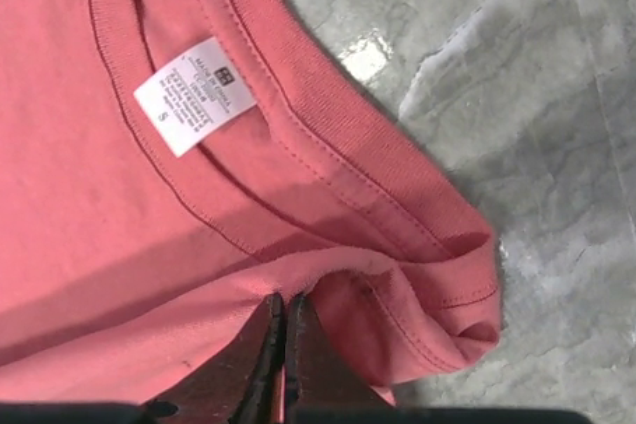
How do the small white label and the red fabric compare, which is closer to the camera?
the small white label
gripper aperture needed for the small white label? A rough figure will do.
3 centimeters
